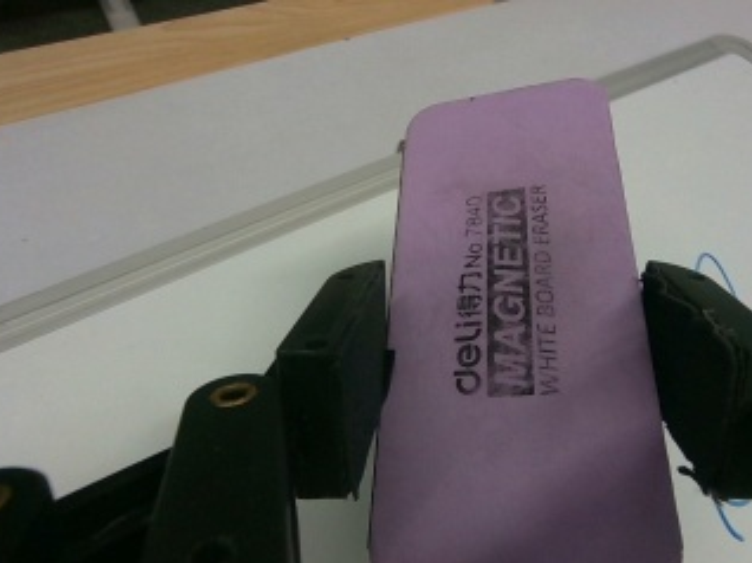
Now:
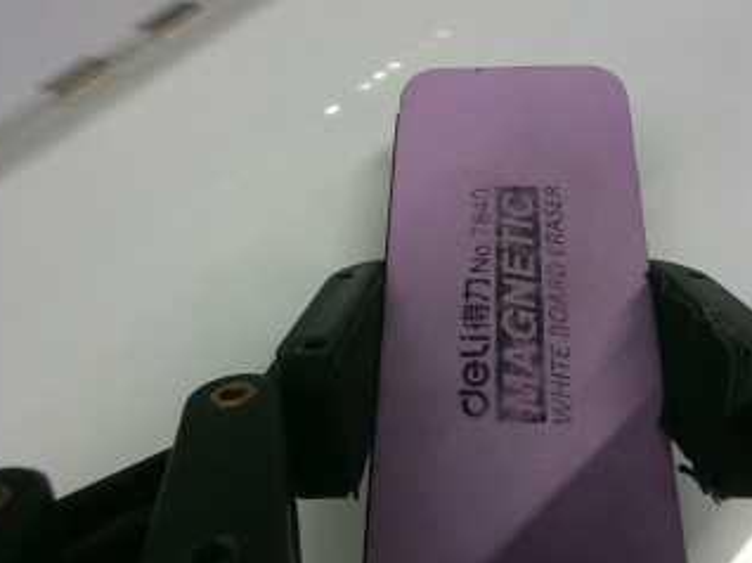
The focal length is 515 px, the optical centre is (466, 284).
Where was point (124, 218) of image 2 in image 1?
hidden
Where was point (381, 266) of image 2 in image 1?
on the gripper
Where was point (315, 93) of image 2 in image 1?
hidden
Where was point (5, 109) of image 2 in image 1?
[356, 152]
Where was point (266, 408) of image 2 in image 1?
on the gripper
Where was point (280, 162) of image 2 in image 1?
hidden
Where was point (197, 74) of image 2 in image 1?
hidden
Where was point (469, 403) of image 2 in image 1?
moved
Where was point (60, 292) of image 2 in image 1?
hidden
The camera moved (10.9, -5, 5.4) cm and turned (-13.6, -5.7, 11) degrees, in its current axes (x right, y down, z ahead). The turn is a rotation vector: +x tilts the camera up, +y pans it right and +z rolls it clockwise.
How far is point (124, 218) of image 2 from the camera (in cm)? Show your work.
In image 1: hidden, so can't triangulate
Depth ≈ 14.1 cm
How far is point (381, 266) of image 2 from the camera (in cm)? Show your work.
In image 1: it moves with the camera, so can't triangulate
Depth ≈ 9.3 cm
